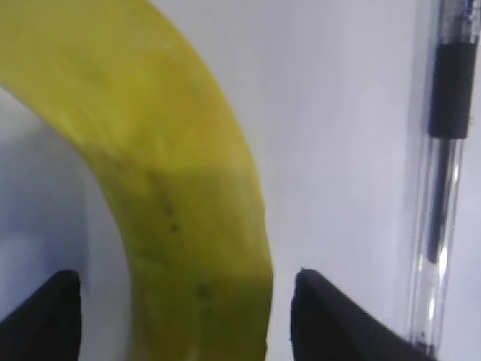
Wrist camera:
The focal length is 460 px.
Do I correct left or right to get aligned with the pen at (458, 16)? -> right
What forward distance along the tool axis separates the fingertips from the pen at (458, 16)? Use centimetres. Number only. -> 5.7
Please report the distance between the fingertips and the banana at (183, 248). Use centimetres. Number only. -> 2.7
